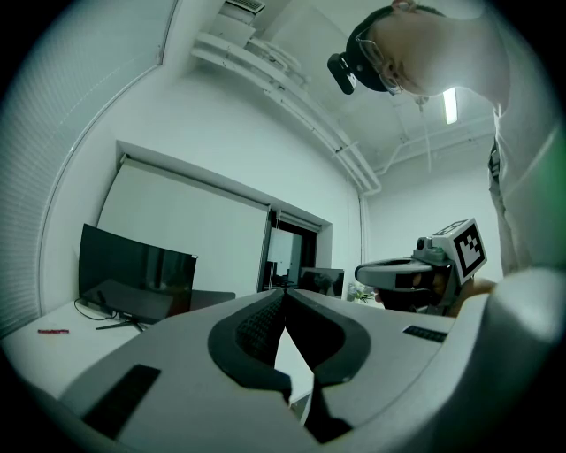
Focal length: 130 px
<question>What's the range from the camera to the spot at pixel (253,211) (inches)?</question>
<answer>48.2</answer>
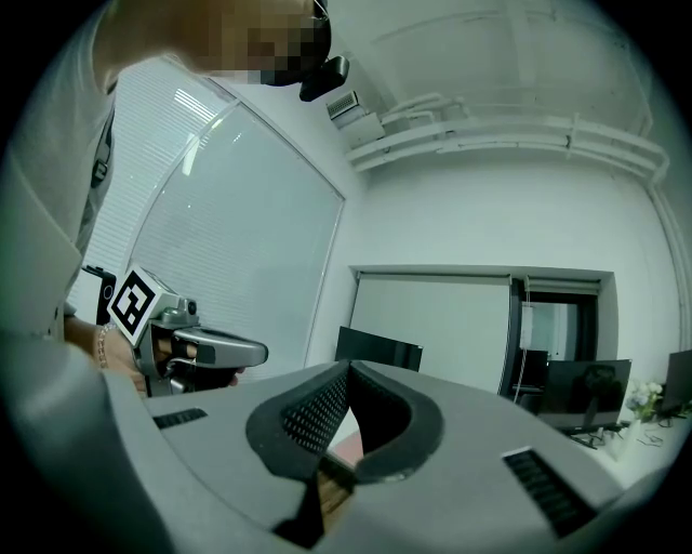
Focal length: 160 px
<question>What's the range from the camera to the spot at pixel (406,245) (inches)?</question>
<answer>53.4</answer>
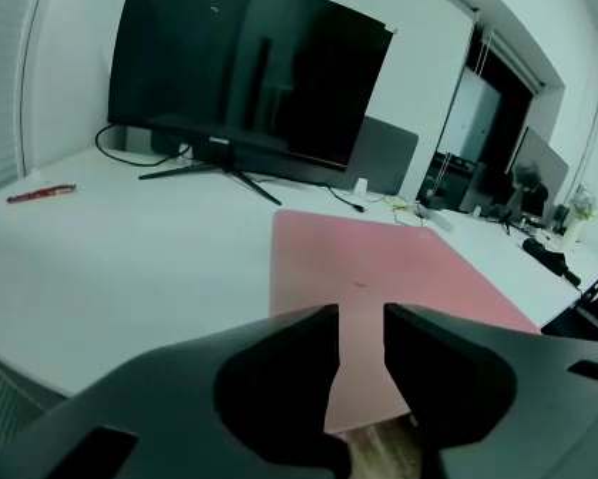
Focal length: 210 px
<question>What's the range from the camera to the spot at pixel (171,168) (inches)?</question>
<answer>21.8</answer>
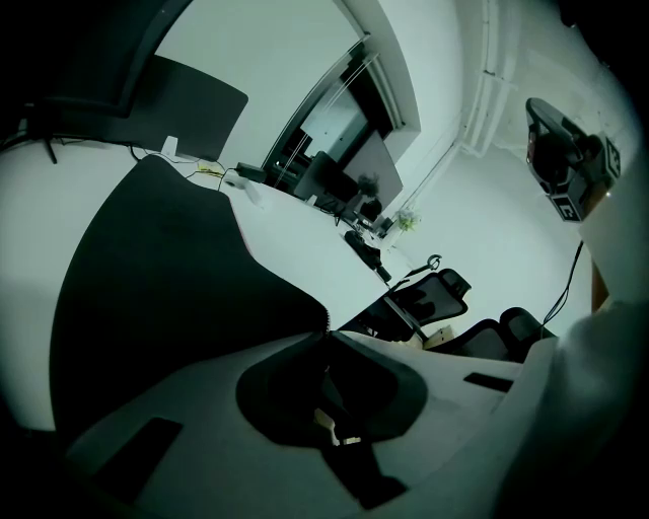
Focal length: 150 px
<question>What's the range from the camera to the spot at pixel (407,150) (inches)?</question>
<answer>43.5</answer>
